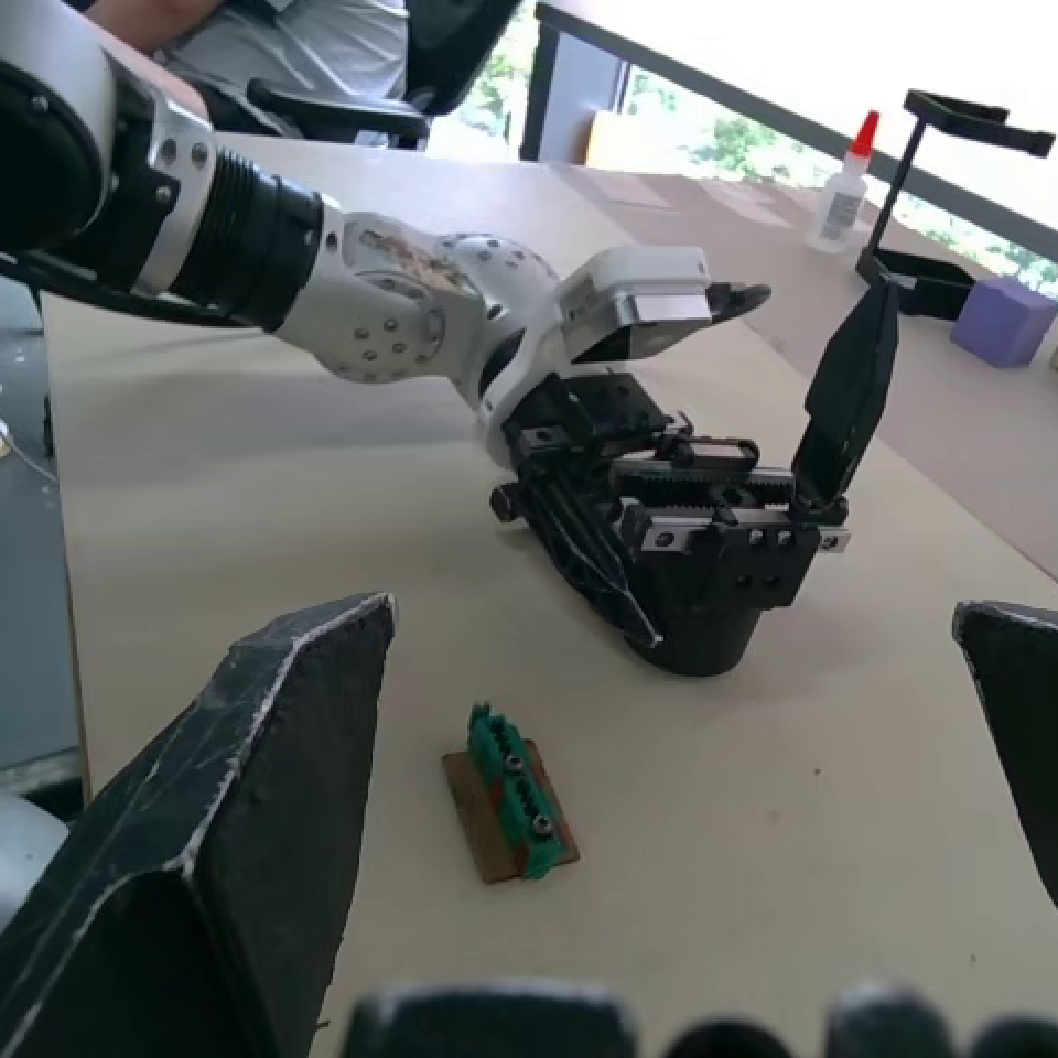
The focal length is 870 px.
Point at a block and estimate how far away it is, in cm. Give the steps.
Position in the image: (1003, 320)
Endpoints: (965, 302), (1039, 341)
Apparent size = sqrt((1039 - 965)**2 + (341 - 302)**2) = 84 px
Actual size ~ 6.0 cm
Distance = focal length * actual size / apparent size = 870 * 6.0 / 84 = 62.1 cm
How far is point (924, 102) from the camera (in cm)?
65.7
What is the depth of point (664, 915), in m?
0.226
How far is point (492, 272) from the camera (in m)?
0.351
